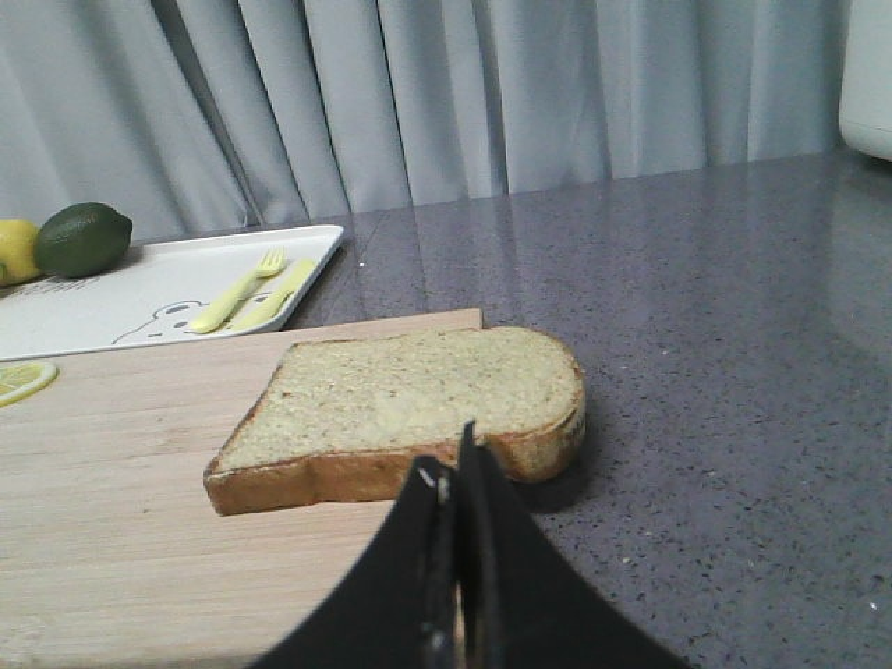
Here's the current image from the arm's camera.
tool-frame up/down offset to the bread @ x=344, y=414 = down: 64 millimeters
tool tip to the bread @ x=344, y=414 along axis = 150 millimeters
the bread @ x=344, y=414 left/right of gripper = left
